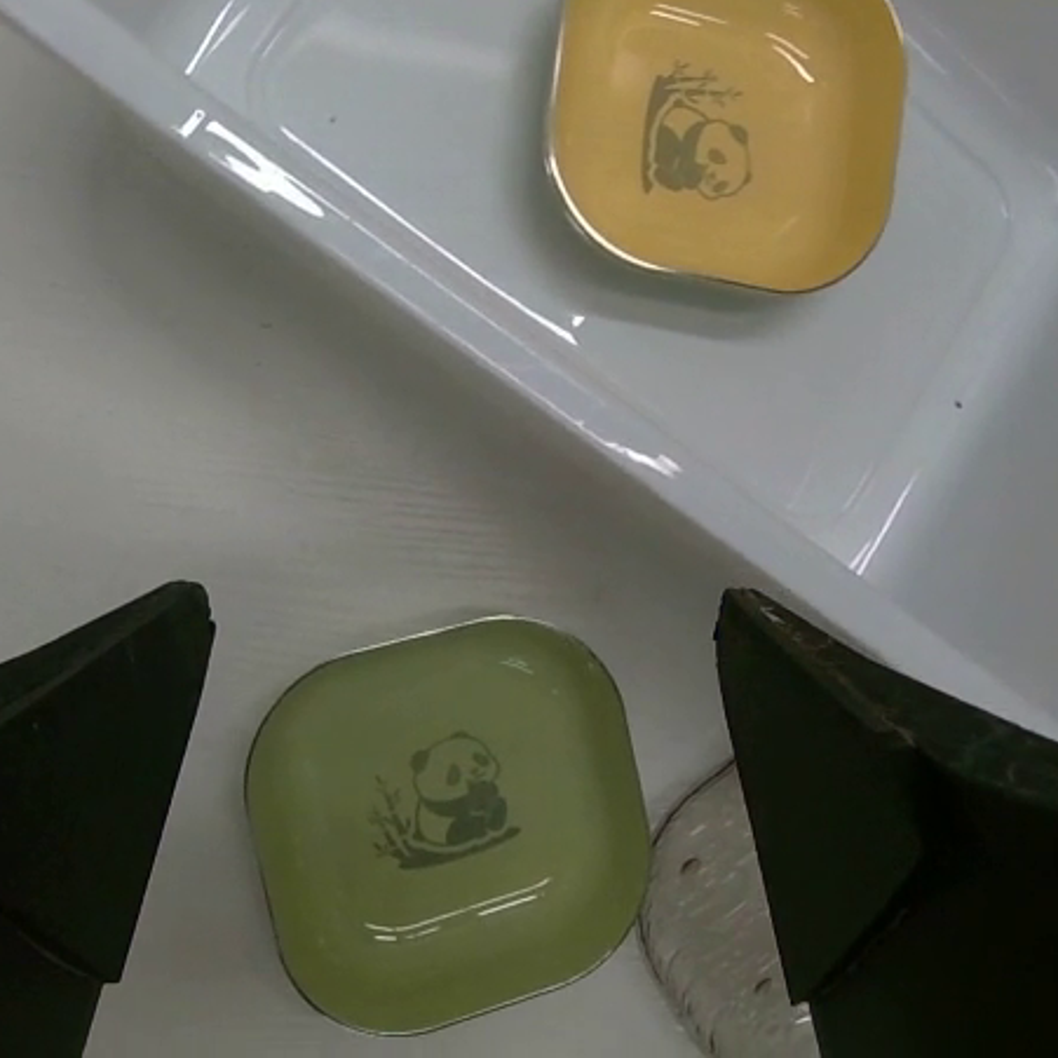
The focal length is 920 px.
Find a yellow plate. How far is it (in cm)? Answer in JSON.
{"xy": [730, 62], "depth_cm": 38.3}
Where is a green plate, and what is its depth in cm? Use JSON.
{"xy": [449, 805], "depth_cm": 36.7}
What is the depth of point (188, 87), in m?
0.213
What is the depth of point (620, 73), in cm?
37.2
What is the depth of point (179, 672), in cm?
13.7
